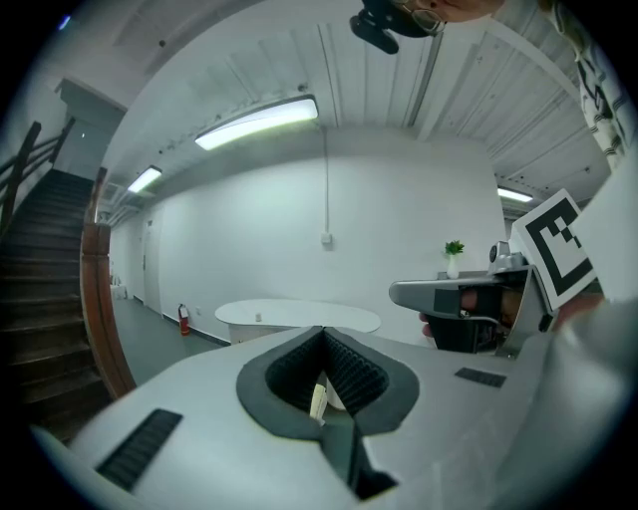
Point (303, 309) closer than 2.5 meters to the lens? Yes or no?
Yes.
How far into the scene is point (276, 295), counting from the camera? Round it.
1.5 meters.
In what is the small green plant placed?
In a white vase
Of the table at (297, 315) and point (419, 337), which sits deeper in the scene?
Point (419, 337).
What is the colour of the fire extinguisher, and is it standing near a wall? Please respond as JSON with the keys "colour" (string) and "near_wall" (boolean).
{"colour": "red", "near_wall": true}
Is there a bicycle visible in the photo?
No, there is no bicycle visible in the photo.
